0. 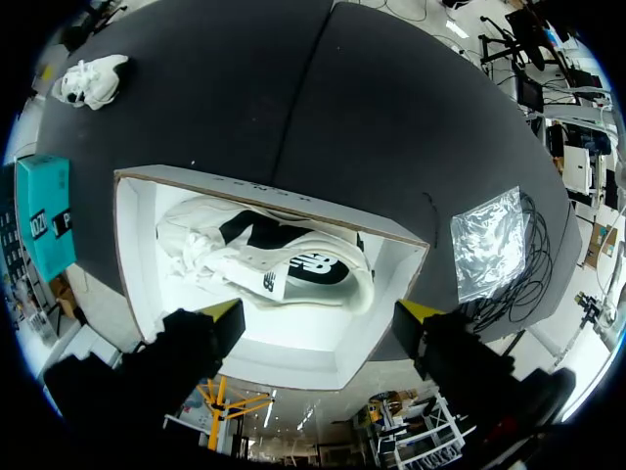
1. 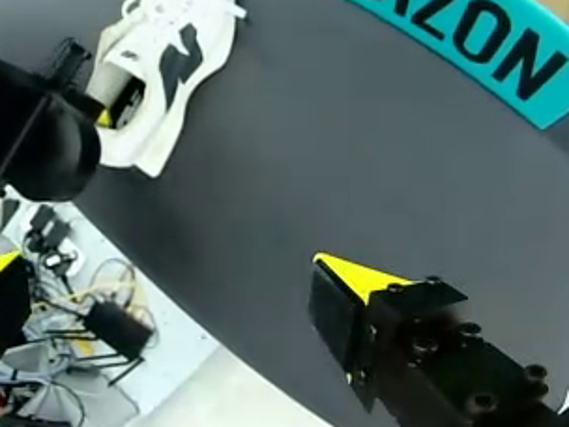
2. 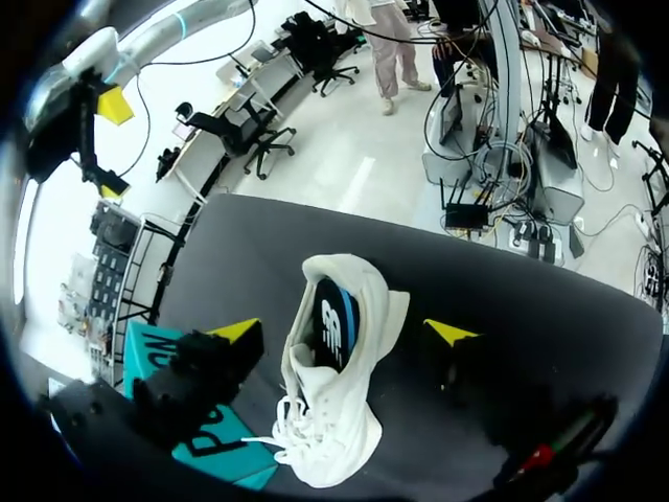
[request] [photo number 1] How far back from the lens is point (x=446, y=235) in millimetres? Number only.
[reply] 406
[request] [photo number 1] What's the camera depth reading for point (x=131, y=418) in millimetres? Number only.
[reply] 982
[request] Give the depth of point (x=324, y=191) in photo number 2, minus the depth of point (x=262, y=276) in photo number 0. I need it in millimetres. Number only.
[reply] 1319
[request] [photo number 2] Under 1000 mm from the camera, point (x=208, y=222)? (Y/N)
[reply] Y
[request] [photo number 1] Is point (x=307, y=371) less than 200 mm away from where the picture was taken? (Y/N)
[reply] N
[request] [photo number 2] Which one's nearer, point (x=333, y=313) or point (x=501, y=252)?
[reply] point (x=333, y=313)
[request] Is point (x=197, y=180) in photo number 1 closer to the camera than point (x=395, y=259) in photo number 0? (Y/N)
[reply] N
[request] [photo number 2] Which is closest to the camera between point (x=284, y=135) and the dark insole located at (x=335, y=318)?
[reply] dark insole located at (x=335, y=318)
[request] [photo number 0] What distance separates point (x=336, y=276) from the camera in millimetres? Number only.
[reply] 261
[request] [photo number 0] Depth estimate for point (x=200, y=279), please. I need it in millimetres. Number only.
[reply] 202
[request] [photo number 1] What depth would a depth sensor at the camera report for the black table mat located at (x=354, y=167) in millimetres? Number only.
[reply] 419
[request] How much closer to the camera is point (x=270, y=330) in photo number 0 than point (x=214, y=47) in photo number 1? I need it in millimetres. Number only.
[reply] 74
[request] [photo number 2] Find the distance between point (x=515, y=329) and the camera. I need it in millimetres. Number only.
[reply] 165
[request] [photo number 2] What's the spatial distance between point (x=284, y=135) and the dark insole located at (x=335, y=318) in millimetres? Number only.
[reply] 2435
